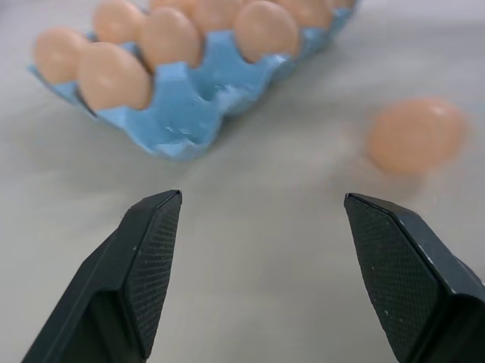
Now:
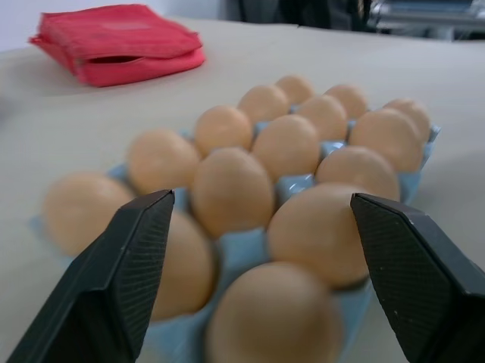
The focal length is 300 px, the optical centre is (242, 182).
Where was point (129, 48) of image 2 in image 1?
out of view
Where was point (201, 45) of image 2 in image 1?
out of view
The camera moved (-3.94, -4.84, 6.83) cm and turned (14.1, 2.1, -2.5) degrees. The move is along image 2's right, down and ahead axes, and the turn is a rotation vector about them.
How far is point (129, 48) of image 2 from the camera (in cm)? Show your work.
Same point in image 1: out of view, so can't triangulate
Depth by eye ≈ 39.6 cm
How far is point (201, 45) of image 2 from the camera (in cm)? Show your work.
Same point in image 1: out of view, so can't triangulate
Depth by eye ≈ 45.6 cm
